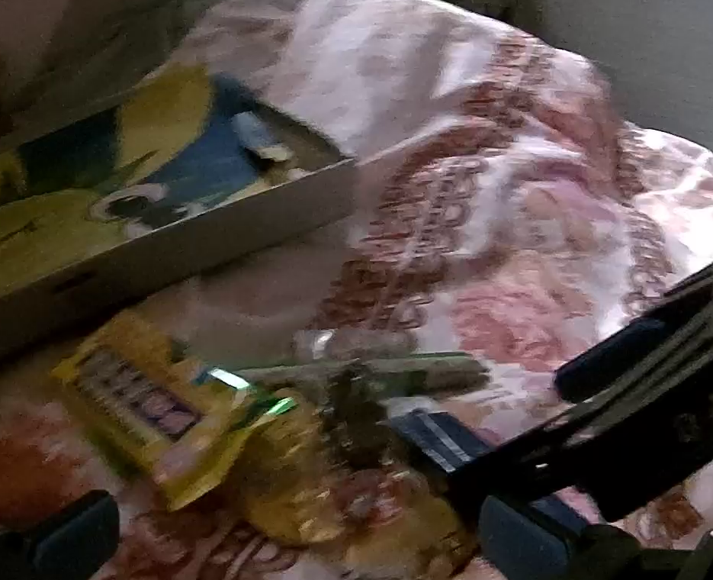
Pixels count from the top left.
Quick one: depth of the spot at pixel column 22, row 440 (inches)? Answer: 7.3in
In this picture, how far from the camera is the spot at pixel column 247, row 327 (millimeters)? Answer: 272mm
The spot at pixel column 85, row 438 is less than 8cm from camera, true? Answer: No
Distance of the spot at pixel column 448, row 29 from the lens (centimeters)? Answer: 52.1cm
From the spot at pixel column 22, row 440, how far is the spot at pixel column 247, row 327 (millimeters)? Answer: 121mm
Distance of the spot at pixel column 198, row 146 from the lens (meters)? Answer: 0.415m
